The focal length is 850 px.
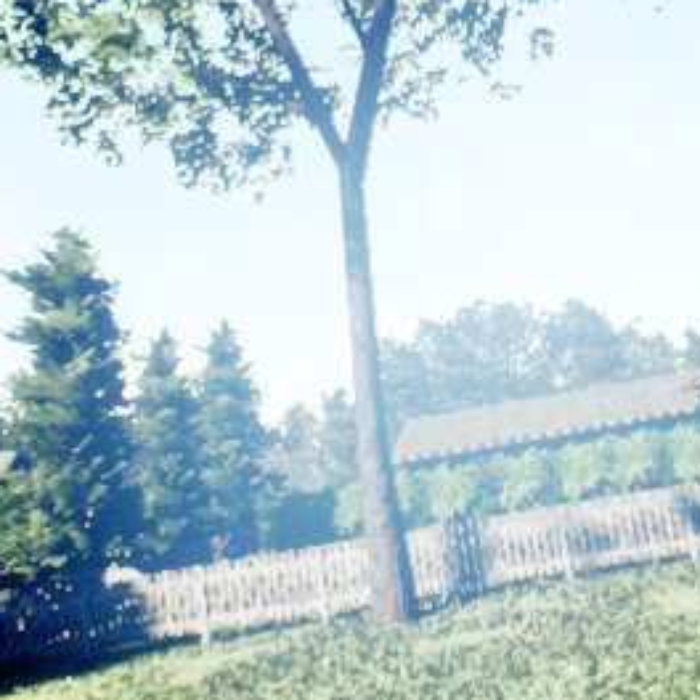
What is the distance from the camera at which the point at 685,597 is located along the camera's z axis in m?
12.7

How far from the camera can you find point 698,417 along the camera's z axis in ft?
141

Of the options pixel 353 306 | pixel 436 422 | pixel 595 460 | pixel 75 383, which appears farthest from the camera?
pixel 436 422

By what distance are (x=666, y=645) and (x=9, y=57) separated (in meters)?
16.4

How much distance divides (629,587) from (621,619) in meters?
2.86

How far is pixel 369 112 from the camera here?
1665cm

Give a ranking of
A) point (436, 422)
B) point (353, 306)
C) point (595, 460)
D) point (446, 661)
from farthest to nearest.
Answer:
point (436, 422) > point (595, 460) > point (353, 306) > point (446, 661)

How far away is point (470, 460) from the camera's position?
43.2m

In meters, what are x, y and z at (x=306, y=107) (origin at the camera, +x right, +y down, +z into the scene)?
(-0.77, -4.91, 17.08)

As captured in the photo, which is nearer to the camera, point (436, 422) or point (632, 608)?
point (632, 608)

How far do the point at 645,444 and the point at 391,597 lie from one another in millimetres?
28436

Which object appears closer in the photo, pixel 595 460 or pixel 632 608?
pixel 632 608

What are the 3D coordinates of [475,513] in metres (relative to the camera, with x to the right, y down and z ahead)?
(6.50, 7.93, 42.31)

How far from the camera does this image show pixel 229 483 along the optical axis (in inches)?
1855

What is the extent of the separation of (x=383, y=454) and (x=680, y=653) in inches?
301

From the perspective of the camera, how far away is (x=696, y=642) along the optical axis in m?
9.79

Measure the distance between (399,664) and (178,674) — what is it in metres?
4.83

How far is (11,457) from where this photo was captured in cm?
5411

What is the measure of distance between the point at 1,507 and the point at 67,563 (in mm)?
3013

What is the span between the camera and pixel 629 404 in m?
44.7

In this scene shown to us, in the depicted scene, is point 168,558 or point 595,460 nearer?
point 168,558

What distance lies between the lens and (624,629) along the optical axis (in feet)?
36.8

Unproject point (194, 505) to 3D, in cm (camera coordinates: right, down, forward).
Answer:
(-656, 682, 4120)
